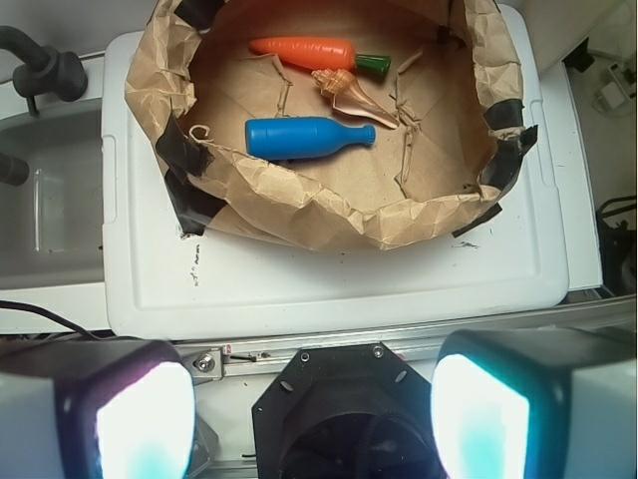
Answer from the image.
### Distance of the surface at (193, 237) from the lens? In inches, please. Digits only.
12.3

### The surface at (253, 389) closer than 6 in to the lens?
no

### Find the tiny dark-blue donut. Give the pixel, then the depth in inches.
no tiny dark-blue donut visible

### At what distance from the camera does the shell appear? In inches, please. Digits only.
11.6

